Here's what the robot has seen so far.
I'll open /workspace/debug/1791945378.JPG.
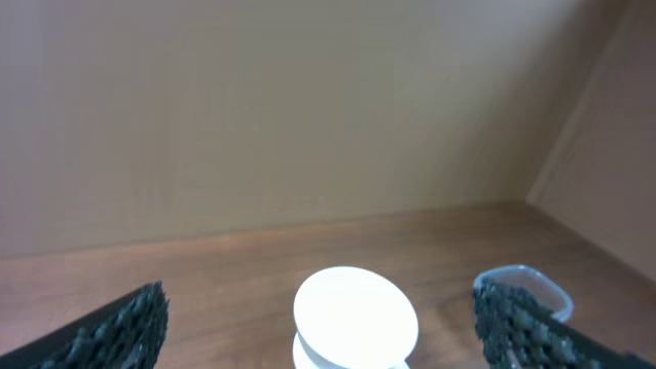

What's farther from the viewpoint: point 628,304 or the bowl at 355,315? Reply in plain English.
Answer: That would be point 628,304.
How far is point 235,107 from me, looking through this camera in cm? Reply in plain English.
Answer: Depth: 58.1 cm.
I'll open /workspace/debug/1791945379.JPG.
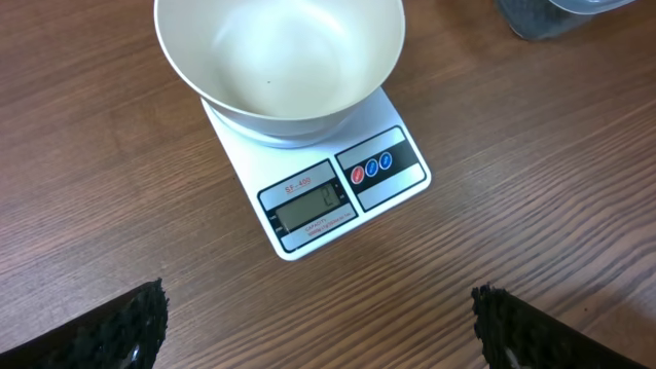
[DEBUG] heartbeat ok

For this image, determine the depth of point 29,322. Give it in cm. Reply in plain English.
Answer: I'd say 24.5 cm.
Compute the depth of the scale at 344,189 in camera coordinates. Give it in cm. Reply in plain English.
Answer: I'd estimate 28.1 cm.
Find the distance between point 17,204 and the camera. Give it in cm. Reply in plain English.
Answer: About 26.6 cm.
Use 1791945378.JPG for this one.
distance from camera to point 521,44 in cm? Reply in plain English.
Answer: Looks like 74.3 cm.
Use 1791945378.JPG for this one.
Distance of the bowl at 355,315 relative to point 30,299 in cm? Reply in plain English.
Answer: It's about 48.0 cm.
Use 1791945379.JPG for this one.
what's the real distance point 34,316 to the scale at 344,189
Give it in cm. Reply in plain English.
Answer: It's about 25.2 cm.
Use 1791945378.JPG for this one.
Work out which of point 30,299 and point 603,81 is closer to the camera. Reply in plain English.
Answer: Closer: point 30,299
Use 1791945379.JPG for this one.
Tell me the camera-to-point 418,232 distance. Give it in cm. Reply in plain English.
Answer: I'd estimate 29.9 cm.
